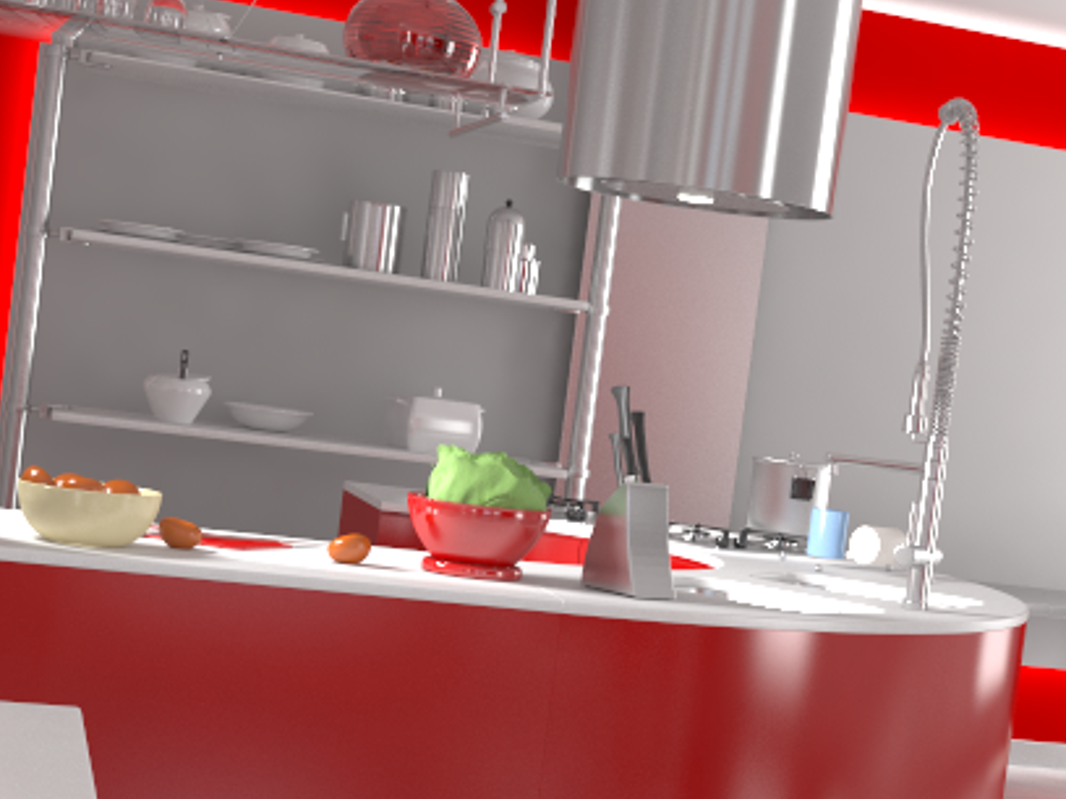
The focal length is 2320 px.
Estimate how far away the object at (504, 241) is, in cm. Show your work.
Edge pixels: (509, 201), (499, 291)
Actual size: about 27.0 cm
Size in the image = sqrt((509 - 499)^2 + (291 - 201)^2) = 91 px
Depth = focal length * actual size / size in the image = 2320 * 27.0 / 91 = 688.4 cm
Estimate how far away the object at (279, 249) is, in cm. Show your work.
Edge pixels: (240, 244), (318, 254)
Actual size: about 22.9 cm
Size in the image = sqrt((318 - 240)^2 + (254 - 244)^2) = 79 px
Depth = focal length * actual size / size in the image = 2320 * 22.9 / 79 = 672.5 cm
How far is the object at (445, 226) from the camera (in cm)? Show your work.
Edge pixels: (451, 171), (438, 281)
Actual size: about 33.4 cm
Size in the image = sqrt((451 - 438)^2 + (281 - 171)^2) = 111 px
Depth = focal length * actual size / size in the image = 2320 * 33.4 / 111 = 698.1 cm
